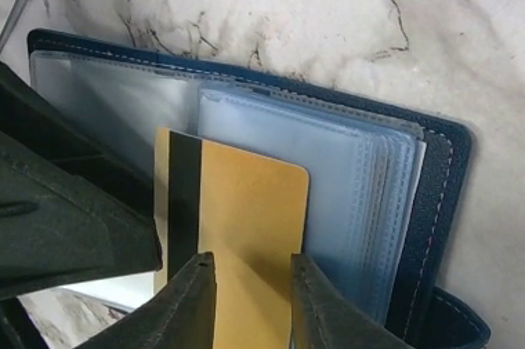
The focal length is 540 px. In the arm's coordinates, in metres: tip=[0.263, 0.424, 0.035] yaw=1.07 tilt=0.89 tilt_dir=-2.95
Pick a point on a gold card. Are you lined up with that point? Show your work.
Gold card: at (231, 202)
Going straight down, the gripper lands at: (272, 257)
Offset right in the image ≈ -0.014 m
Offset up in the image ≈ 0.015 m
Image right, in the arm's axes = (cos(yaw), sin(yaw)) = (cos(1.07), sin(1.07)) = (0.480, 0.877)
Image up, in the arm's axes = (-sin(yaw), cos(yaw)) = (-0.877, 0.480)
Move = offset right × image right + offset up × image up = -0.014 × (0.480, 0.877) + 0.015 × (-0.877, 0.480) = (-0.020, -0.005) m
Target = tip + move = (0.263, 0.424) + (-0.020, -0.005) = (0.243, 0.419) m
Length of the move = √((-0.020)² + (-0.005)²) = 0.021 m
Lined up (within 0.02 m)? 0.021 ≥ 0.02, so no
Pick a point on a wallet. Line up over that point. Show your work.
Wallet: at (118, 91)
Going straight down, the gripper lands at: (272, 257)
Offset right in the image ≈ -0.068 m
Offset up in the image ≈ 0.046 m
Image right, in the arm's axes = (cos(yaw), sin(yaw)) = (cos(1.07), sin(1.07)) = (0.480, 0.877)
Image up, in the arm's axes = (-sin(yaw), cos(yaw)) = (-0.877, 0.480)
Move = offset right × image right + offset up × image up = -0.068 × (0.480, 0.877) + 0.046 × (-0.877, 0.480) = (-0.073, -0.038) m
Target = tip + move = (0.263, 0.424) + (-0.073, -0.038) = (0.190, 0.386) m
Length of the move = √((-0.073)² + (-0.038)²) = 0.082 m
Already lined up (within 0.02 m)? 0.082 ≥ 0.02, so no
